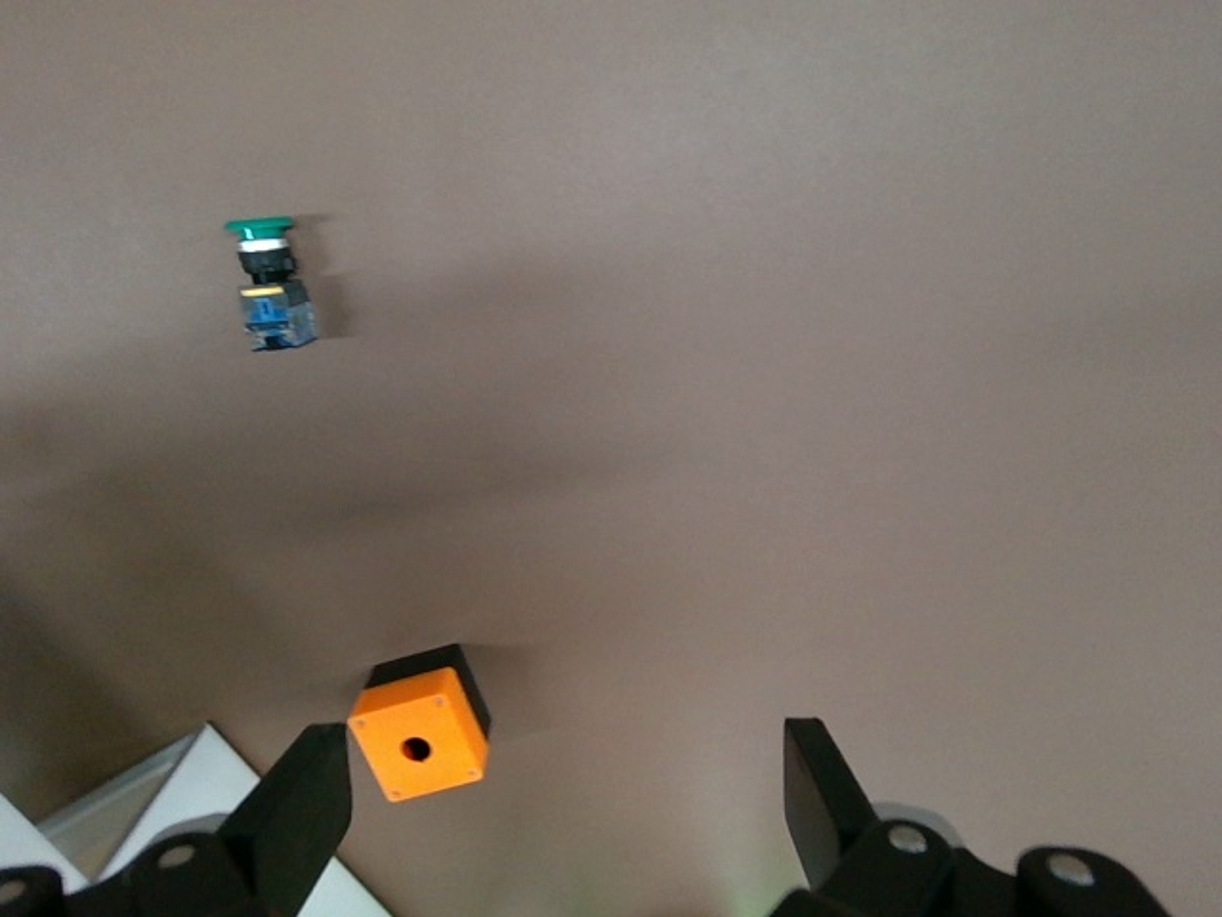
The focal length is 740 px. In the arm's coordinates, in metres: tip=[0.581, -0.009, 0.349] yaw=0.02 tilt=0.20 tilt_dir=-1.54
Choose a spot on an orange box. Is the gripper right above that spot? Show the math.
Orange box: pixel (417, 721)
Where the gripper would land: (591, 384)
Error right in the picture ≈ -0.125 m
Error up in the picture ≈ -0.223 m
Picture right, in the arm's axes = (cos(yaw), sin(yaw)) = (cos(0.02), sin(0.02)) = (1.000, 0.020)
Picture up, in the arm's axes = (-sin(yaw), cos(yaw)) = (-0.020, 1.000)
Move = error right × picture right + error up × picture up = -0.125 × (1.000, 0.020) + (-0.223) × (-0.020, 1.000) = (-0.121, -0.226) m
Goal = tip + move = (0.581, -0.009) + (-0.121, -0.226) = (0.460, -0.235) m
Length of the move = √((-0.121)² + (-0.226)²) = 0.256 m
Lined up (within 0.02 m)? 0.256 ≥ 0.02, so no
